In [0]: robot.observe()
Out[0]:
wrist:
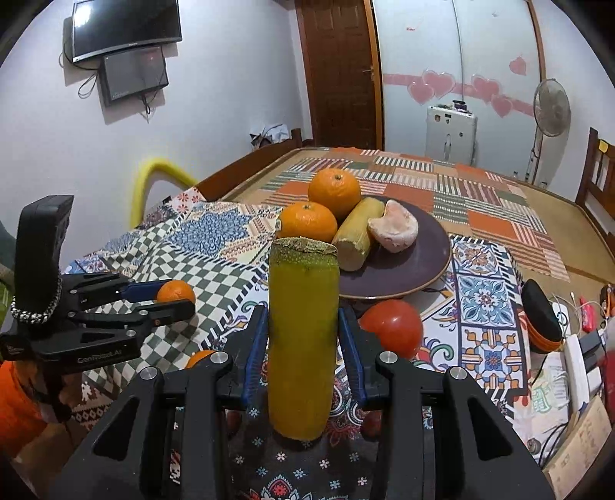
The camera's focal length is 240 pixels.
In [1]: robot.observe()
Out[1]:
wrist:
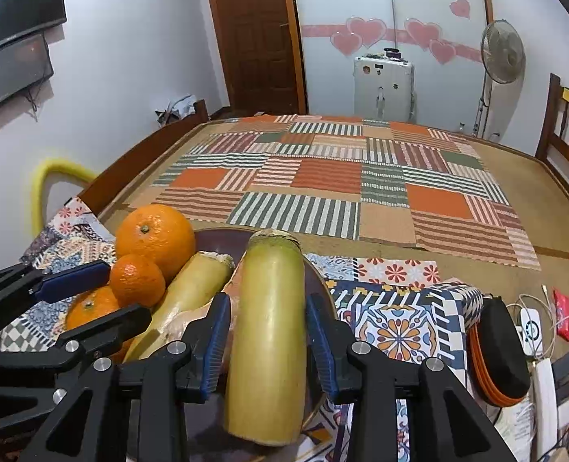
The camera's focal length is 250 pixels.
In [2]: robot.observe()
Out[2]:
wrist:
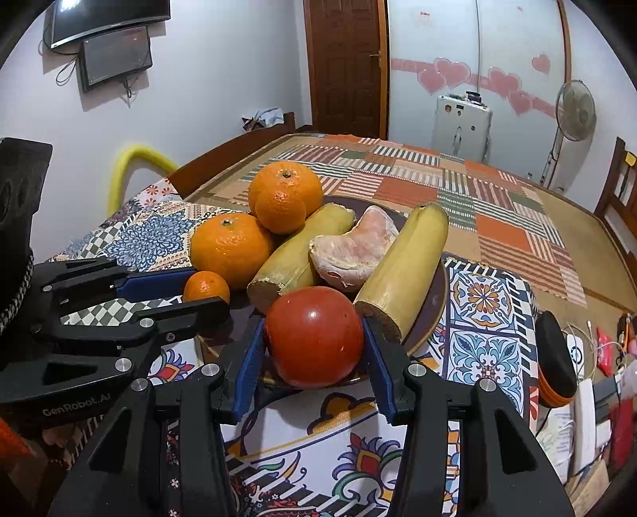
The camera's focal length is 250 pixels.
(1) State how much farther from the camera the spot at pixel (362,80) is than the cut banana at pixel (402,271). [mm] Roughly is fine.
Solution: 1805
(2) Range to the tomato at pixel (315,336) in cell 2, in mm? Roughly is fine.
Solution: 97
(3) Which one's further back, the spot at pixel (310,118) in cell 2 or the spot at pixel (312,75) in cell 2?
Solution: spot at pixel (310,118) in cell 2
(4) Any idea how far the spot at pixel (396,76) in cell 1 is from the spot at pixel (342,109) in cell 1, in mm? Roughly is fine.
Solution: 638
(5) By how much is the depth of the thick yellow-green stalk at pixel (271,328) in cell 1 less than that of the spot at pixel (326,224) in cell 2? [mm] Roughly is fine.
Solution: 79
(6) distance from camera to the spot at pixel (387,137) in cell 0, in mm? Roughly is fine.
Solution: 1807
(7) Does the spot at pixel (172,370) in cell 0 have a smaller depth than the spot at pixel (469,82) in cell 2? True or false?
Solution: True.
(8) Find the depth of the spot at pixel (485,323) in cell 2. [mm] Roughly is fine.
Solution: 151
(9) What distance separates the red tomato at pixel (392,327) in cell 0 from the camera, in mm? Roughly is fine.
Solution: 139
